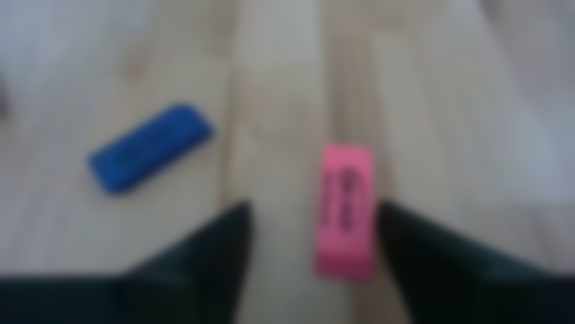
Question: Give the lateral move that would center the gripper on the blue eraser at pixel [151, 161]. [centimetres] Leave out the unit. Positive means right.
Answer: -6.6

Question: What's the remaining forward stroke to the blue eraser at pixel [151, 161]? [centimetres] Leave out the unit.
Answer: 1.4

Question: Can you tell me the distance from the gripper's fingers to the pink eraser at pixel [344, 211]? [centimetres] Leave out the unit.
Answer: 1.2

